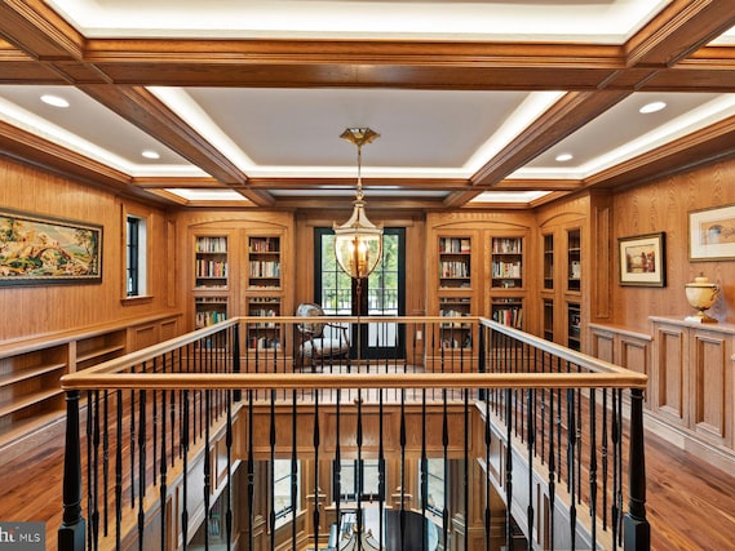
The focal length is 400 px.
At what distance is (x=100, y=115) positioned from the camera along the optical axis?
3.17m

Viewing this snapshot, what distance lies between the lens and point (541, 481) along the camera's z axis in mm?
2877

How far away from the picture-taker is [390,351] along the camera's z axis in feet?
21.9

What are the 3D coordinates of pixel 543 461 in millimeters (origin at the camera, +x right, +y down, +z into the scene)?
(1329, 1407, 3043)

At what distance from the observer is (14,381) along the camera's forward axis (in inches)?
136

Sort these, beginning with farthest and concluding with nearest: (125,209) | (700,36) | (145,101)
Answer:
(125,209)
(145,101)
(700,36)

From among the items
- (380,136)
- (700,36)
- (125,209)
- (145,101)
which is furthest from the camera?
(125,209)

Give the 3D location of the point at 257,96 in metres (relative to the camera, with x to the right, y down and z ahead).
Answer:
(-0.77, -1.26, 2.82)

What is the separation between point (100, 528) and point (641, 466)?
3003 mm

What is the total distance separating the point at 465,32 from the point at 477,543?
6571 mm

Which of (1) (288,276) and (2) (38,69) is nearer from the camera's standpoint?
(2) (38,69)

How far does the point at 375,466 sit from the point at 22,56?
22.6 feet

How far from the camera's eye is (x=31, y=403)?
3598mm

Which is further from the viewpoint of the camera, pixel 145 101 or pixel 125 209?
pixel 125 209

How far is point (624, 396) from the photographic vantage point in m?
4.30

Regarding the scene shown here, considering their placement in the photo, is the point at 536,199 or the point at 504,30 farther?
the point at 536,199

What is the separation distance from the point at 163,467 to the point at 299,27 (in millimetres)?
2406

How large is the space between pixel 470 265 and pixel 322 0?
4891 mm

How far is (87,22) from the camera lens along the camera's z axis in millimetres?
2040

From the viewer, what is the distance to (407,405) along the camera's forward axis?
176 inches

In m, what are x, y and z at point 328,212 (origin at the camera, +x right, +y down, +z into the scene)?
(-0.63, -1.02, 6.52)

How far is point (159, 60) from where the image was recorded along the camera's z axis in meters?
2.07

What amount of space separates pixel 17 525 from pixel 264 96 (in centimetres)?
315
